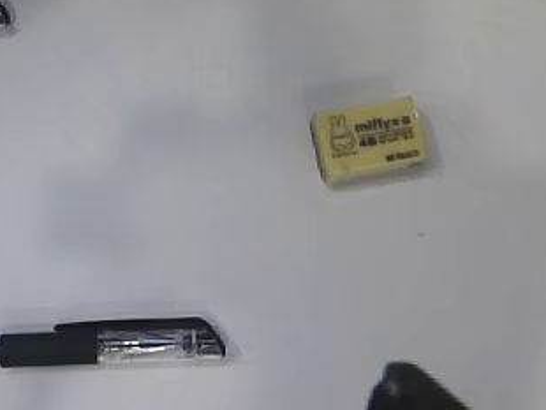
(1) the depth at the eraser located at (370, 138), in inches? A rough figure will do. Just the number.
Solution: 11
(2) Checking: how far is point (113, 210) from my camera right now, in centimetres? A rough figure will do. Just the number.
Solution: 28
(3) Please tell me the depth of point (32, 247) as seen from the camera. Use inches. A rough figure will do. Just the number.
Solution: 11
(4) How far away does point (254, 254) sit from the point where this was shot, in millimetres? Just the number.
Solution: 276
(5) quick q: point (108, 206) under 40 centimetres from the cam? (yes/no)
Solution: Yes
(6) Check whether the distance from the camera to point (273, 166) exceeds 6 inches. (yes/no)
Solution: Yes
